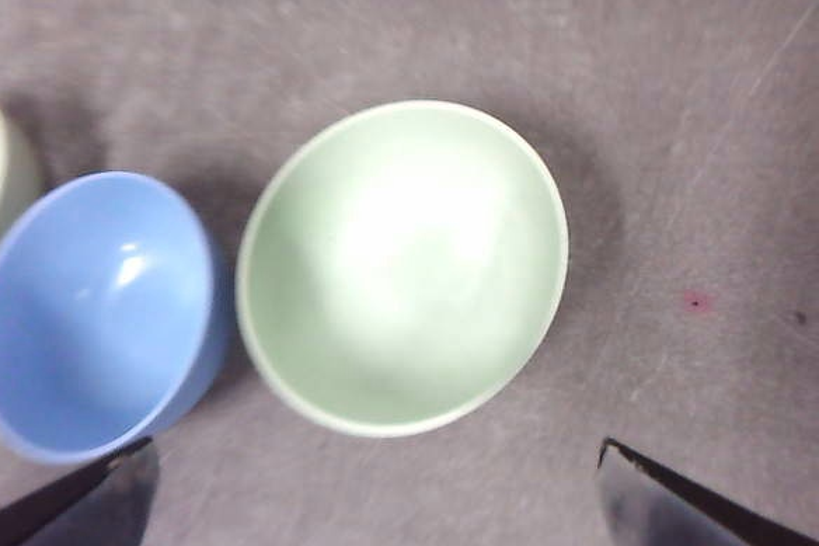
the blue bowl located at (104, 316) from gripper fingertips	26.9 centimetres
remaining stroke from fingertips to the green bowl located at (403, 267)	18.1 centimetres
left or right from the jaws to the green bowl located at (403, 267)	right
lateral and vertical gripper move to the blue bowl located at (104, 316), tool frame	left 15.3 centimetres, then down 4.7 centimetres
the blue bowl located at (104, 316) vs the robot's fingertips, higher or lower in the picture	higher
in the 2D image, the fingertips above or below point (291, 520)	above
